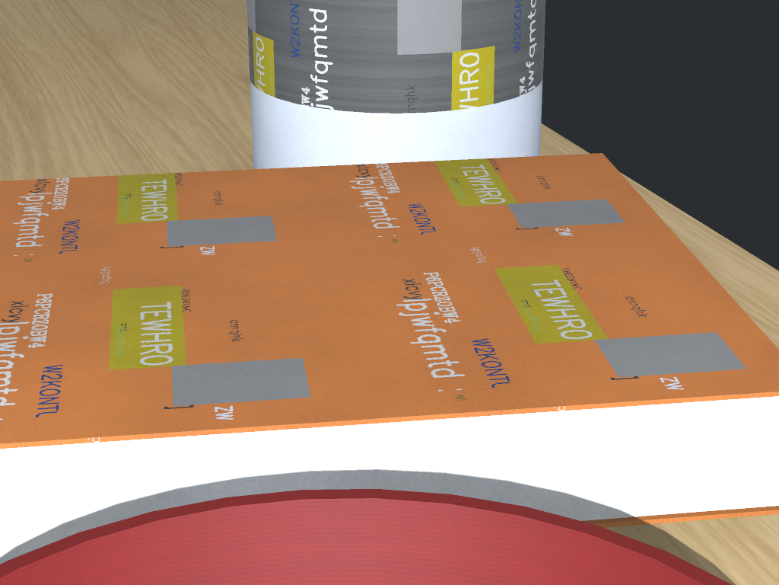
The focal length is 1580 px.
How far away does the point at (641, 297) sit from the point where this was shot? Approx. 346 millimetres
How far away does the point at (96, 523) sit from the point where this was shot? Approx. 294 millimetres
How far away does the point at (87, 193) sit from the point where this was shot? Approx. 412 millimetres
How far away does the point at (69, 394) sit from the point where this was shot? Approx. 302 millimetres
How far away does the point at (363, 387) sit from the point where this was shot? Approx. 304 millimetres
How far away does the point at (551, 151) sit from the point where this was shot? Approx. 536 millimetres
